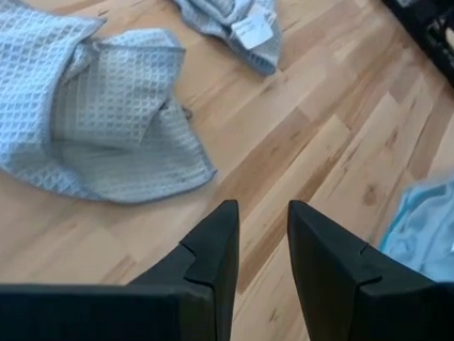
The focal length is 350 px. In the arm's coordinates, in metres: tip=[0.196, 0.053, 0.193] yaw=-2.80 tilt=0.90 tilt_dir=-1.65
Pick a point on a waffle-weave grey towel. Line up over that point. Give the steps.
Waffle-weave grey towel: at (56, 95)
Spot straight below the gripper: (129, 282)
Error right in the image ~ -0.081 m
Error up in the image ~ 0.123 m
Image right, in the arm's axes = (cos(yaw), sin(yaw)) = (cos(-2.80), sin(-2.80)) = (-0.942, -0.335)
Image up, in the arm's axes = (-sin(yaw), cos(yaw)) = (0.335, -0.942)
Move = error right * image right + error up * image up = -0.081 * (-0.942, -0.335) + 0.123 * (0.335, -0.942) = (0.118, -0.089) m
Goal = tip + move = (0.196, 0.053) + (0.118, -0.089) = (0.314, -0.036) m
Length of the move = sqrt(0.118**2 + (-0.089)**2) = 0.148 m
Lined up before the move (within 0.02 m)? 0.148 >= 0.02, so no
